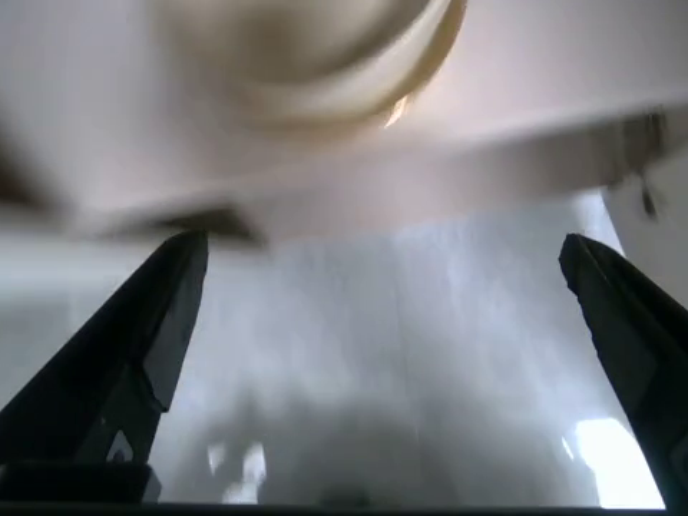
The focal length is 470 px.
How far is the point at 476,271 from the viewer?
0.63m

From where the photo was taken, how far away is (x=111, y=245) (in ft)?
1.09

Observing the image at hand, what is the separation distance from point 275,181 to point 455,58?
0.12 metres

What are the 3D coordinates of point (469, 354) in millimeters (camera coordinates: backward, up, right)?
(-628, -130, 169)

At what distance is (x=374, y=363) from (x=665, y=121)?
1.517 ft

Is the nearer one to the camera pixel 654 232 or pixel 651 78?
pixel 651 78

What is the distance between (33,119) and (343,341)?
47.7 centimetres

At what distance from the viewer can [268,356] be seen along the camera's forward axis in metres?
0.71

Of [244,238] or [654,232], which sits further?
[244,238]

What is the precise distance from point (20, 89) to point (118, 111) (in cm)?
6.3

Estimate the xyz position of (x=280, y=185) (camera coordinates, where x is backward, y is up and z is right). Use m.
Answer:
(-0.274, 0.042, -0.037)

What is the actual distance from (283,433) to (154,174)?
0.52m

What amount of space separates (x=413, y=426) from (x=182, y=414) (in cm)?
36.8

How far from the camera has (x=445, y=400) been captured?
63.6 centimetres

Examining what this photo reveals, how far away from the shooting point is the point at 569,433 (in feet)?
1.93

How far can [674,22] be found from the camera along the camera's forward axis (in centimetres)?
21.6

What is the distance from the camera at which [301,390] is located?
2.284 ft

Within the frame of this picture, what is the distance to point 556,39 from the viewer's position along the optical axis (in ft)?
0.76

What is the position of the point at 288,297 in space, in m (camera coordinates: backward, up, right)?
(-0.705, -0.059, -0.082)

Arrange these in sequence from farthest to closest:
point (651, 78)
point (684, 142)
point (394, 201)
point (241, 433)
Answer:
point (241, 433) > point (394, 201) > point (684, 142) > point (651, 78)

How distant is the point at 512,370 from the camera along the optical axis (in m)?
0.61

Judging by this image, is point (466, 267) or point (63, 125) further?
point (466, 267)

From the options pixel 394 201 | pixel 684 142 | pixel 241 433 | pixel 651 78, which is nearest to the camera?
pixel 651 78
